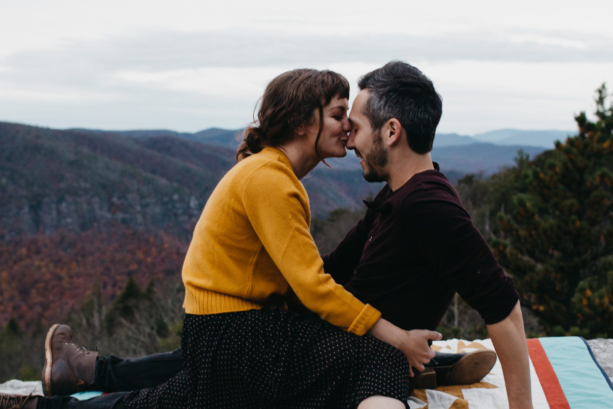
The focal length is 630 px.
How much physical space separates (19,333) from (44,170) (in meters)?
54.8

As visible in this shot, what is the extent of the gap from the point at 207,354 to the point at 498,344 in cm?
104

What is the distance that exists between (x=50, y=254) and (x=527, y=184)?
61070 mm

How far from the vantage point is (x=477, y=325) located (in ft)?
32.9

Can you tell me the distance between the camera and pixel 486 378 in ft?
9.59

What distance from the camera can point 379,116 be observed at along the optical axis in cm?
233

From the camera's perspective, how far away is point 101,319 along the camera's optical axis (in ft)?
93.8

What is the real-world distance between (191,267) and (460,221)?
1.04m

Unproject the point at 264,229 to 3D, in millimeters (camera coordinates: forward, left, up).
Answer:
(2151, 146, -85)

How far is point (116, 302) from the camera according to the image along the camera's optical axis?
27446mm

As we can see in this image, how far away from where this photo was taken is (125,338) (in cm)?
2284

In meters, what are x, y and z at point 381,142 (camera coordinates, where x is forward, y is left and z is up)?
(2.35, -0.28, 0.23)

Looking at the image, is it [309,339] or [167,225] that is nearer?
[309,339]

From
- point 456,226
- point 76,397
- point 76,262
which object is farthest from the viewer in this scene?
point 76,262

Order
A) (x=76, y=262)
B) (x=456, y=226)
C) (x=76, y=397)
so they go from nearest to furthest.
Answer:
(x=456, y=226)
(x=76, y=397)
(x=76, y=262)

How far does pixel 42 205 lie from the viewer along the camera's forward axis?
74.5 m

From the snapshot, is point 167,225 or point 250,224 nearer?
point 250,224

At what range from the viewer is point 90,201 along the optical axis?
74.9 meters

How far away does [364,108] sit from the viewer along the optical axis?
2357 millimetres

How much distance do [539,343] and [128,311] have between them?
952 inches

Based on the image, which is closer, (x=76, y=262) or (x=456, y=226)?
(x=456, y=226)

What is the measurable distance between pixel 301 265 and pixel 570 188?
25.1 ft

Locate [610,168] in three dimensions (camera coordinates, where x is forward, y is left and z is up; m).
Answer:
(18.91, -9.07, 1.07)
